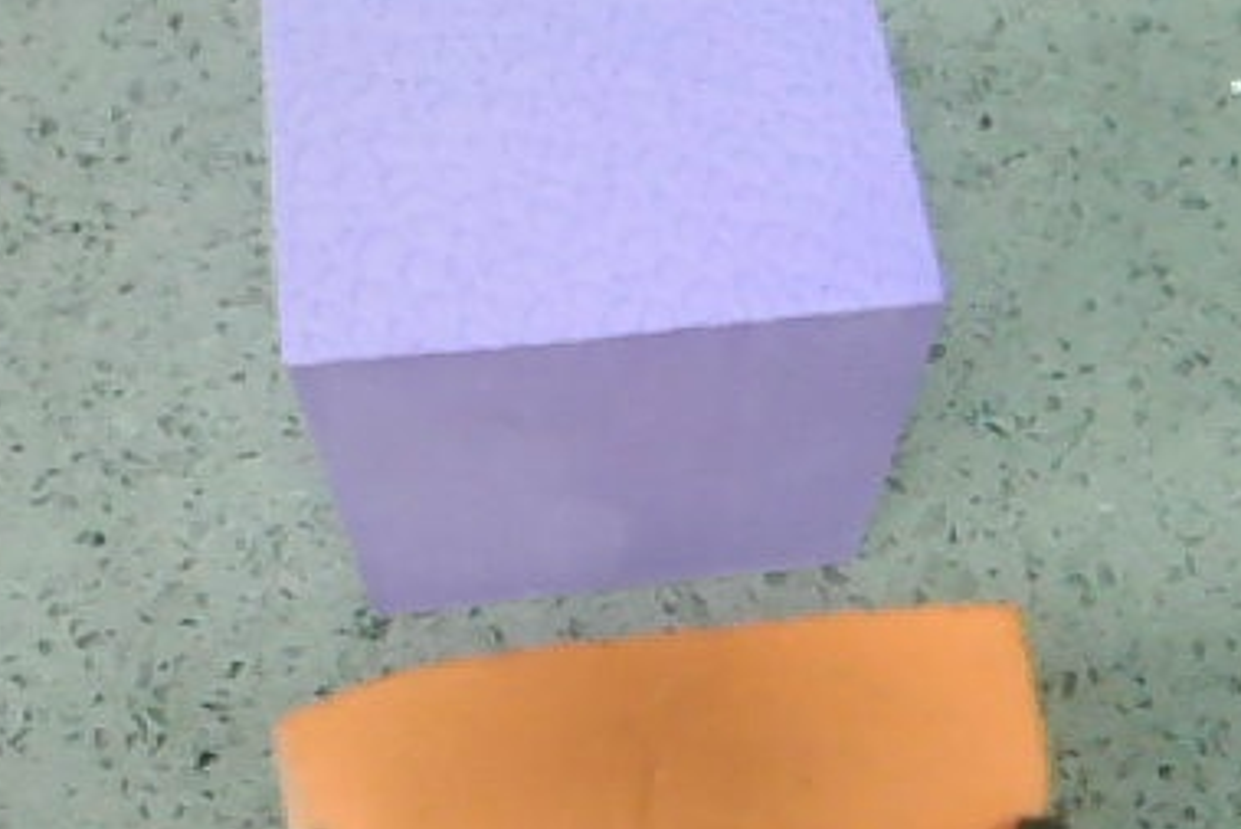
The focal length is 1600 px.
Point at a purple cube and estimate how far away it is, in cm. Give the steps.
Location: (610, 283)
Endpoints: (275, 241), (923, 203)
Size in pixels = √((923 − 275)² + (241 − 203)²) = 649 px
Actual size ≈ 6.0 cm
Distance from the camera = focal length × actual size ÷ size in pixels = 1600 × 6.0 ÷ 649 = 14.8 cm
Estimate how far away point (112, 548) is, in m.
0.199
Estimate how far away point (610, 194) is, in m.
0.150
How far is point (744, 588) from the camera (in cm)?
19.9
